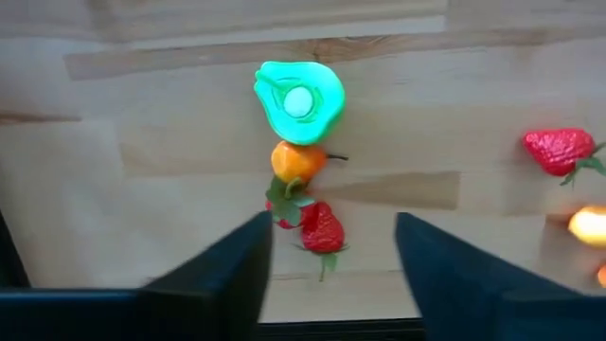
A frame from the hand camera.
For alignment with the small strawberry near <320, 228>, how much vertical motion in the tool frame does the gripper need?
Answer: 5.3cm down
Still short of the small strawberry near <320, 228> after the jaws advance 4cm straight ahead? Write 1 for yes and 0 for no.
Answer: 1
